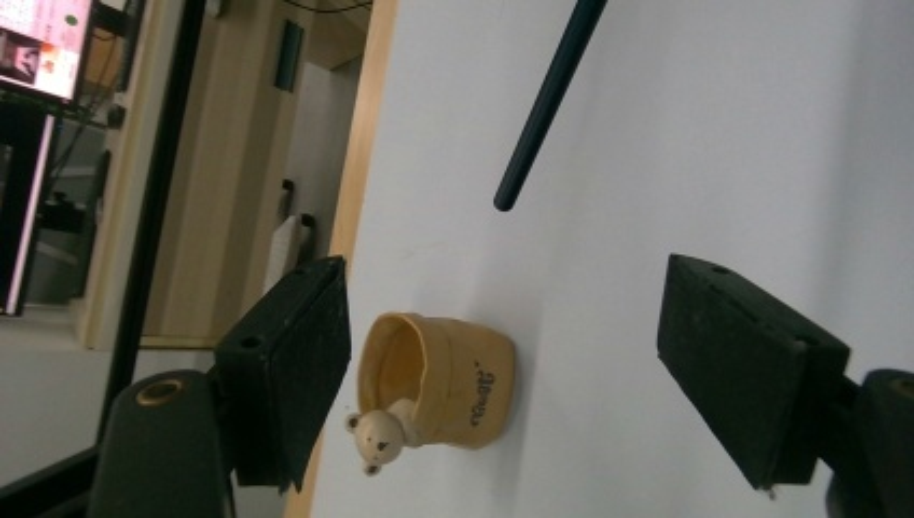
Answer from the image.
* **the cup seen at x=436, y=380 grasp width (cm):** 9.8
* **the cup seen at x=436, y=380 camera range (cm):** 25.5
